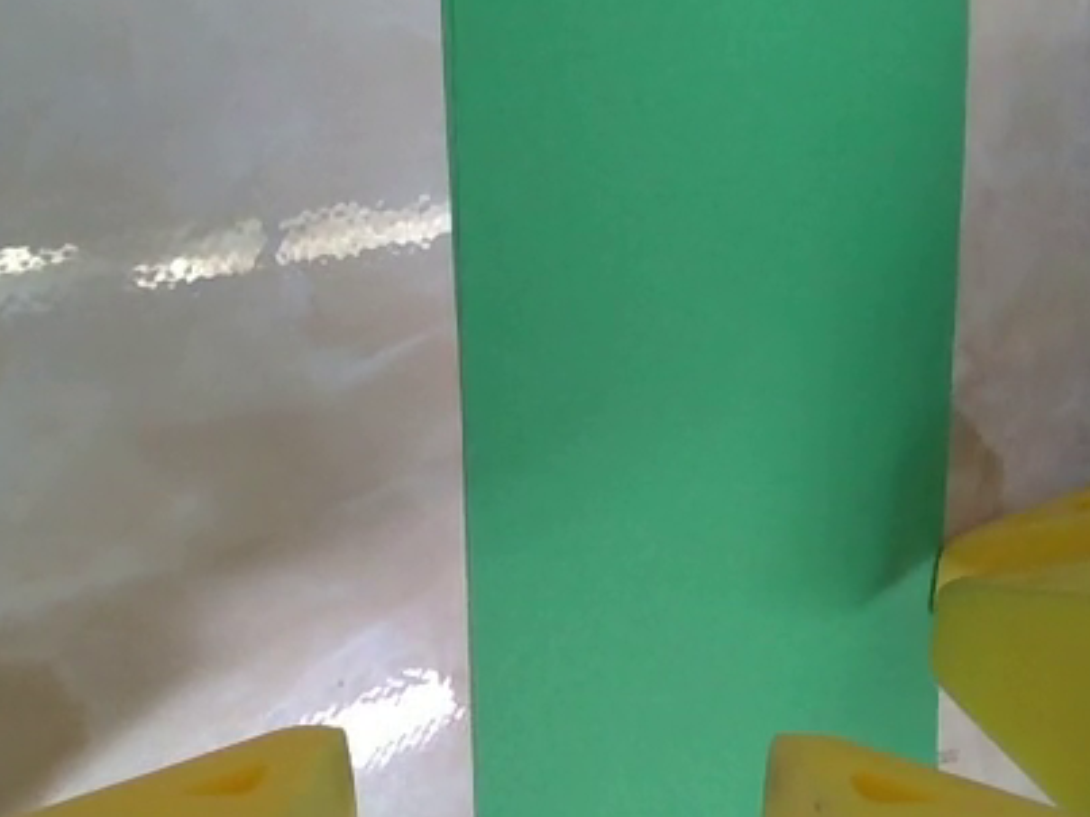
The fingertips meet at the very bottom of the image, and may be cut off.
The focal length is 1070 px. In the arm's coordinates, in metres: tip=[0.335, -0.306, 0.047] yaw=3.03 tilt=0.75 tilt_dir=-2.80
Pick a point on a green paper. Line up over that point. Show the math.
Green paper: at (707, 12)
Going straight down, the gripper lands at: (381, 672)
Offset right in the image ~ 0.047 m
Offset up in the image ~ 0.076 m
Image right, in the arm's axes = (cos(yaw), sin(yaw)) = (cos(3.03), sin(3.03)) = (-0.994, 0.111)
Image up, in the arm's axes = (-sin(yaw), cos(yaw)) = (-0.111, -0.994)
Move = offset right * image right + offset up * image up = 0.047 * (-0.994, 0.111) + 0.076 * (-0.111, -0.994) = (-0.055, -0.070) m
Goal = tip + move = (0.335, -0.306) + (-0.055, -0.070) = (0.280, -0.376) m
Length of the move = sqrt((-0.055)**2 + (-0.070)**2) = 0.089 m
Already lined up (within 0.02 m)? 0.089 >= 0.02, so no
